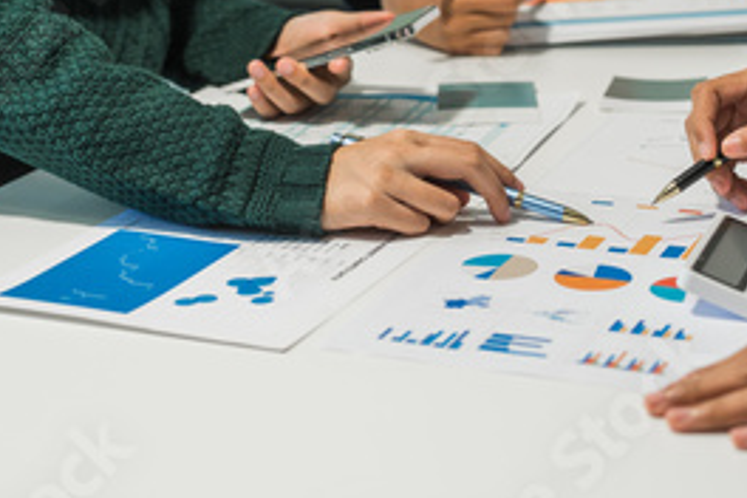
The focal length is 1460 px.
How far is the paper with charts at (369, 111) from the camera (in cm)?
140.1
